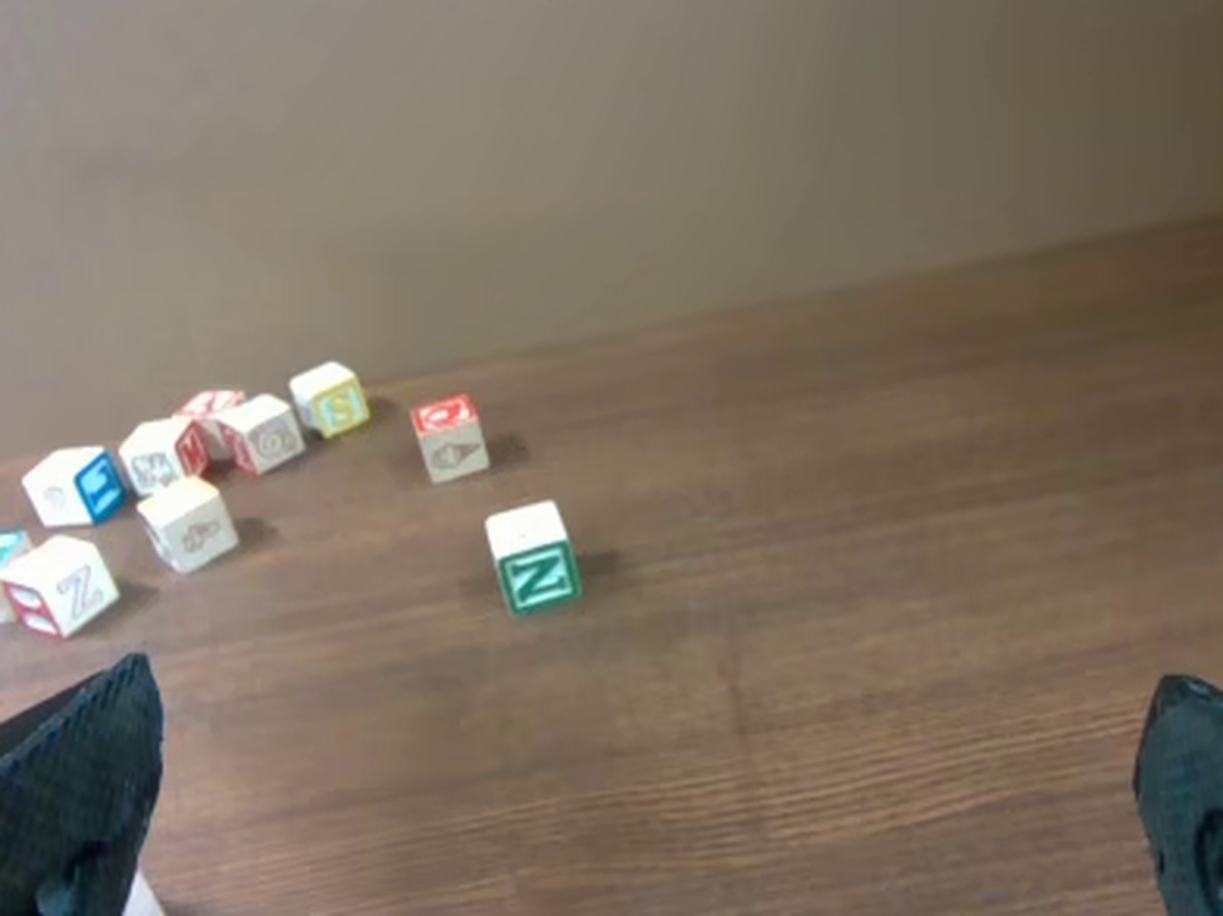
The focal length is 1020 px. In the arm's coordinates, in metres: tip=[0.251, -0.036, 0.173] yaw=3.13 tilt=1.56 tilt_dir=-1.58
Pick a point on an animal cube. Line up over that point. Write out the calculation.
Animal cube: at (57, 583)
Where the gripper would land: below the image
Gap right in the image: about -0.286 m
Gap up in the image: about 0.276 m
Image right, in the arm's axes = (cos(yaw), sin(yaw)) = (cos(3.13), sin(3.13)) = (-1.000, 0.012)
Image up, in the arm's axes = (-sin(yaw), cos(yaw)) = (-0.012, -1.000)
Move = gap right * image right + gap up * image up = -0.286 * (-1.000, 0.012) + 0.276 * (-0.012, -1.000) = (0.283, -0.279) m
Target = tip + move = (0.251, -0.036) + (0.283, -0.279) = (0.534, -0.315) m
Distance to move = sqrt(0.283^2 + (-0.279)^2) = 0.397 m
Lined up before the move (within 0.02 m)? 0.397 >= 0.02, so no
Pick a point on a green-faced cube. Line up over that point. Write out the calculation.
Green-faced cube: at (523, 529)
Where the gripper would land: below the image
Gap right in the image: about -0.078 m
Gap up in the image: about 0.266 m
Image right, in the arm's axes = (cos(yaw), sin(yaw)) = (cos(3.13), sin(3.13)) = (-1.000, 0.012)
Image up, in the arm's axes = (-sin(yaw), cos(yaw)) = (-0.012, -1.000)
Move = gap right * image right + gap up * image up = -0.078 * (-1.000, 0.012) + 0.266 * (-0.012, -1.000) = (0.075, -0.267) m
Target = tip + move = (0.251, -0.036) + (0.075, -0.267) = (0.326, -0.303) m
Distance to move = sqrt(0.075^2 + (-0.267)^2) = 0.277 m
Lined up before the move (within 0.02 m)? 0.277 >= 0.02, so no
